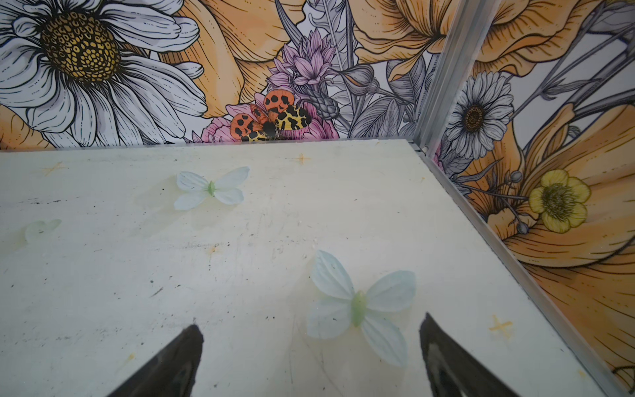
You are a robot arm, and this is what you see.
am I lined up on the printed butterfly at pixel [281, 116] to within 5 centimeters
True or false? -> false
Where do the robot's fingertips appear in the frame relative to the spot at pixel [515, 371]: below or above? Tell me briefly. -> The robot's fingertips appear above the spot at pixel [515, 371] in the frame.
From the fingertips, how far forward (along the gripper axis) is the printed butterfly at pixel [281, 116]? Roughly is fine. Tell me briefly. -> The printed butterfly at pixel [281, 116] is 38 centimeters ahead.
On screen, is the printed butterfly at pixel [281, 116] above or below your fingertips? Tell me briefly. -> In the frame, the printed butterfly at pixel [281, 116] is above the fingertips.
